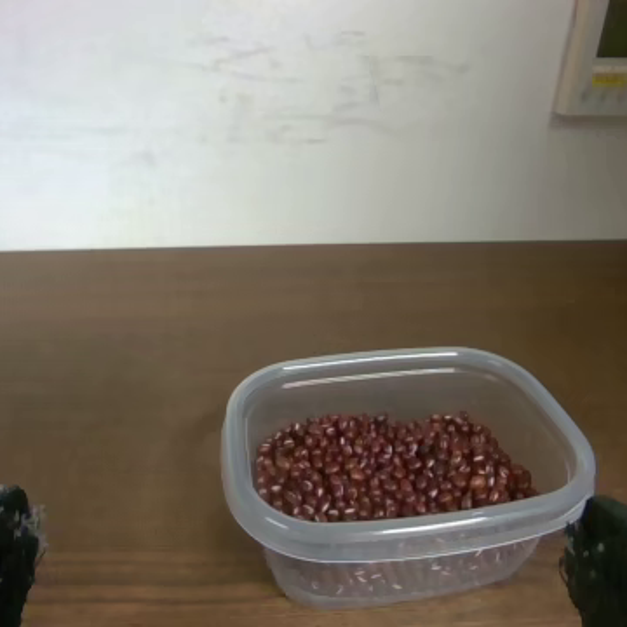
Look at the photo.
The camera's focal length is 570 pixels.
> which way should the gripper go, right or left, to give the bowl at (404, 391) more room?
left
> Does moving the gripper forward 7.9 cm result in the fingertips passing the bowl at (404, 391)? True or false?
false
